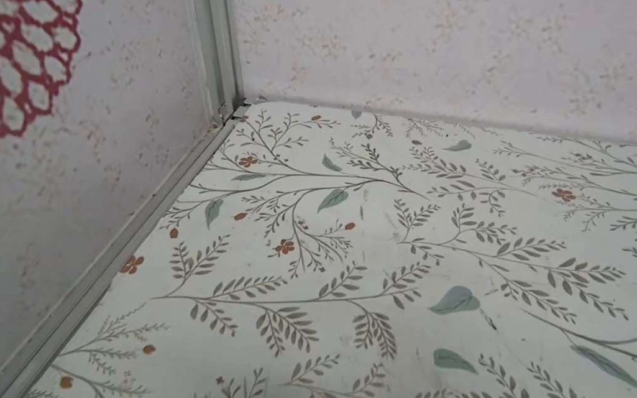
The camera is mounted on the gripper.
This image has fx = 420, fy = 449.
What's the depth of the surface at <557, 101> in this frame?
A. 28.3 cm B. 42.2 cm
B
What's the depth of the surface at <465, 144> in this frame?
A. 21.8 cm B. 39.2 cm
B
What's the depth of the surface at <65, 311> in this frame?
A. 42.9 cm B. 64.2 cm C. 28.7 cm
C
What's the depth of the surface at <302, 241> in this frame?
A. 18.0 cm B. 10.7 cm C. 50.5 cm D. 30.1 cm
D
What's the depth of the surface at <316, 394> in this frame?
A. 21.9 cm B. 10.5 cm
A
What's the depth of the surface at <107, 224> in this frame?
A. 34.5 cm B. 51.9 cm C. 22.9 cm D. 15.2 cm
A
